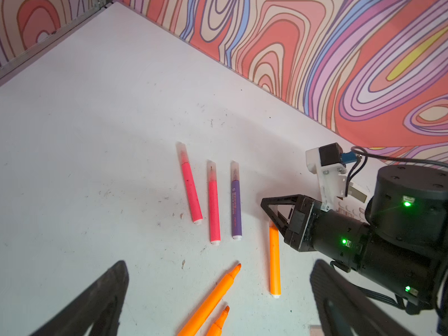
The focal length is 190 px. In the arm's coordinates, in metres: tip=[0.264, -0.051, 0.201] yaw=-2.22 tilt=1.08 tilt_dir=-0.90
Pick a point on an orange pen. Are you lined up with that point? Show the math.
Orange pen: at (192, 326)
Going straight down, the gripper lands at: (154, 284)
Gap right in the picture ≈ 0.051 m
Gap up in the picture ≈ -0.042 m
Picture right, in the arm's axes = (cos(yaw), sin(yaw)) = (cos(-2.22), sin(-2.22)) = (-0.605, -0.797)
Picture up, in the arm's axes = (-sin(yaw), cos(yaw)) = (0.797, -0.605)
Move = gap right × picture right + gap up × picture up = 0.051 × (-0.605, -0.797) + (-0.042) × (0.797, -0.605) = (-0.064, -0.015) m
Goal = tip + move = (0.264, -0.051) + (-0.064, -0.015) = (0.200, -0.066) m
Distance to move = √((-0.064)² + (-0.015)²) = 0.066 m
Lined up (within 0.02 m)? 0.066 ≥ 0.02, so no
